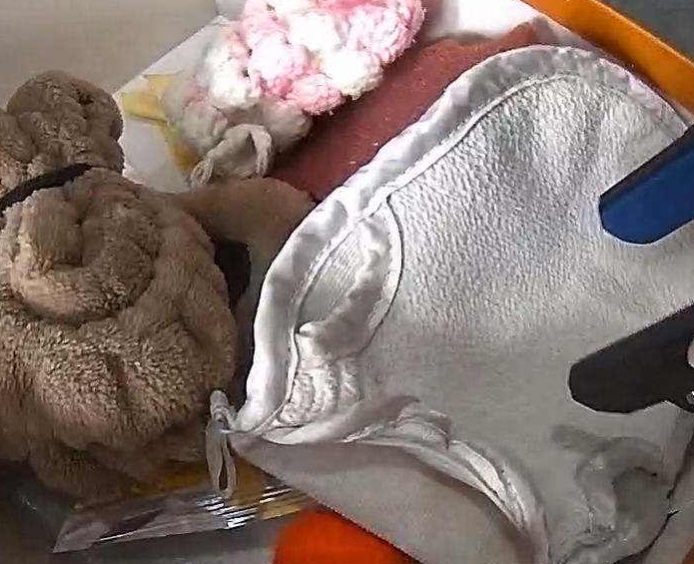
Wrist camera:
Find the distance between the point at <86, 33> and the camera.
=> 28.0 centimeters.
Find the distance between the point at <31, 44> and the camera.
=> 26.5 centimeters.
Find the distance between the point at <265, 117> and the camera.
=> 24.5 centimeters.
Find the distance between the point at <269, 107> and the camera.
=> 24.5 centimeters.
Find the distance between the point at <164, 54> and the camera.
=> 30.9 centimeters.
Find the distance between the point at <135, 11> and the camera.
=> 29.3 centimeters.
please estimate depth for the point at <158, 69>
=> 30.0 centimeters.
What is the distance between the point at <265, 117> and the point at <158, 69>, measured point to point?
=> 8.4 centimeters.
